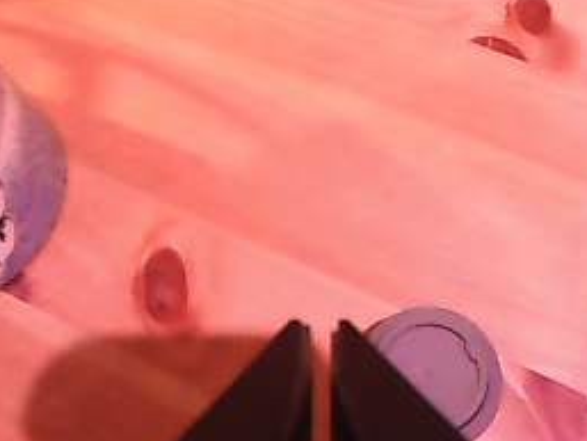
**Say the depth of the point at column 227, row 380. Answer in millimetres. Tell me briefly.**
313 mm or so.

**Guess how far the point at column 193, row 339 is from the lens. Answer in millimetres. Tell me briefly.**
Its depth is about 318 mm.

**How far off is the point at column 252, row 39 from the point at column 526, row 309? Answer in millimetres. Tell me briefly.**
128 mm

**What's the depth to the point at column 252, row 39? Answer in millimetres. Tell me briefly.**
It's roughly 352 mm from the lens.

**Estimate depth: the point at column 567, row 309. Answer in millimetres. Tell me briefly.**
309 mm.

**What's the distance from my viewpoint to the point at column 526, row 309? Answer in millimetres. Tell me briefly.**
It's 311 mm away.

